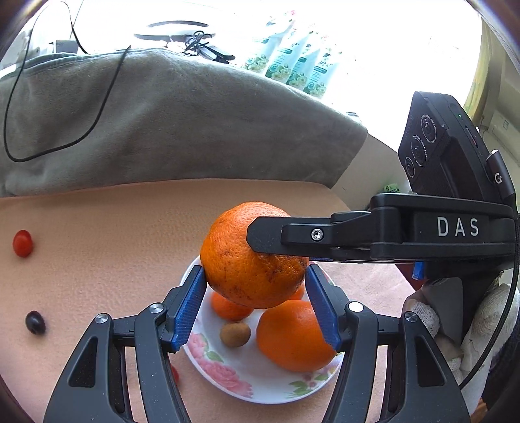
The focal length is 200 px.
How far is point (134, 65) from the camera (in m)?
0.142
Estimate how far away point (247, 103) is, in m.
0.239
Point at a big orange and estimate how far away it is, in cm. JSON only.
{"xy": [252, 279], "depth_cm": 10.4}
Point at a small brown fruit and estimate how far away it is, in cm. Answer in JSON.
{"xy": [235, 335], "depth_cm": 14.8}
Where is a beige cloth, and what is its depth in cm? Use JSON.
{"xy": [110, 250], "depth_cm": 17.8}
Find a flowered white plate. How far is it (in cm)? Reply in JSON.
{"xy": [242, 372], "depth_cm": 12.9}
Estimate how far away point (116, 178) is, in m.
0.216
